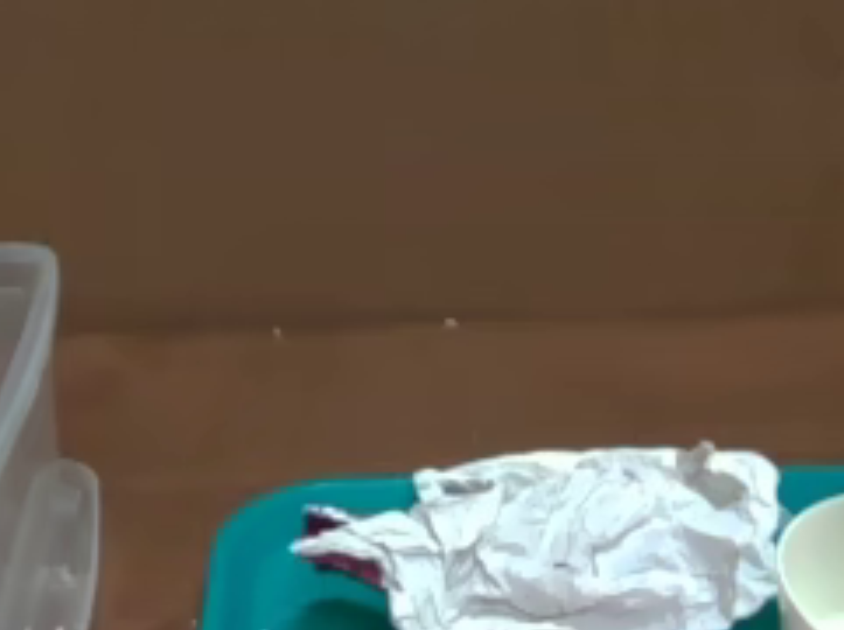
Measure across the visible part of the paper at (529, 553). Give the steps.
Physical size: about 14.7 cm
Opposite edges: (299, 556), (772, 550)
Apparent size = sqrt((772 - 299)^2 + (556 - 550)^2) = 473 px
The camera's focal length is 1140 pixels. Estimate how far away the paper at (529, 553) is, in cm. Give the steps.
Distance = focal length * physical size / apparent size = 1140 * 14.7 / 473 = 35.4 cm
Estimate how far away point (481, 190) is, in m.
0.59
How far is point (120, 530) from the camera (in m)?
0.44
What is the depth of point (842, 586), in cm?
36.7
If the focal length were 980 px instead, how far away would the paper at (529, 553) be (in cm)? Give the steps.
Distance = focal length * physical size / apparent size = 980 * 14.7 / 473 = 30.5 cm
